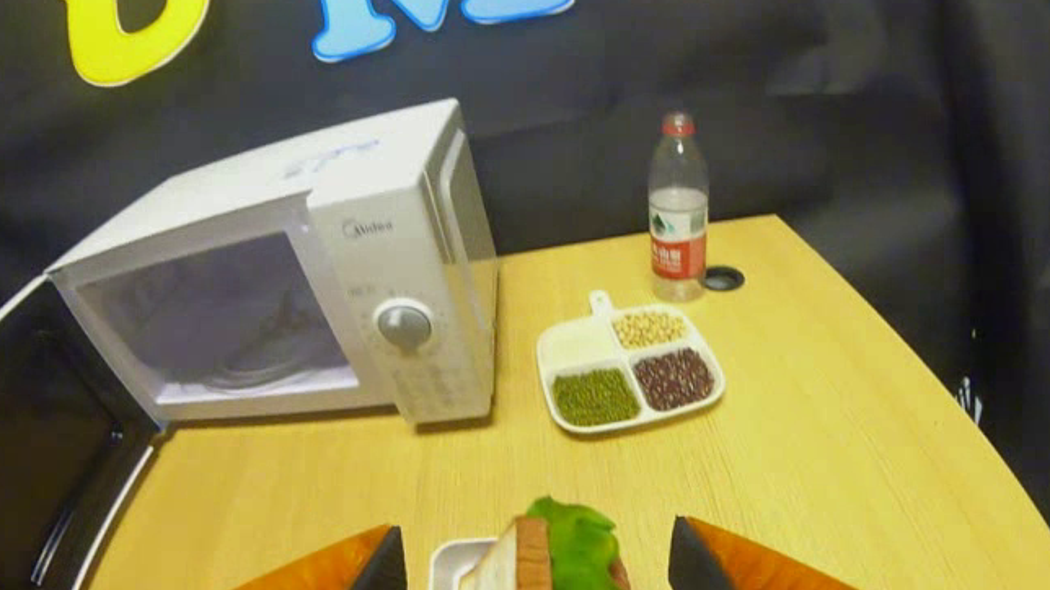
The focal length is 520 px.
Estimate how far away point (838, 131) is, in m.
0.604
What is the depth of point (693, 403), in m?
0.403
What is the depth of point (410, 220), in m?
0.321
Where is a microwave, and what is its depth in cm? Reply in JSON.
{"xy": [305, 272], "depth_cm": 37.3}
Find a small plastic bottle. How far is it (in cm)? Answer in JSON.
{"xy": [675, 162], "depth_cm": 46.6}
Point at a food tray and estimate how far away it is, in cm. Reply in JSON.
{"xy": [581, 346], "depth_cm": 49.3}
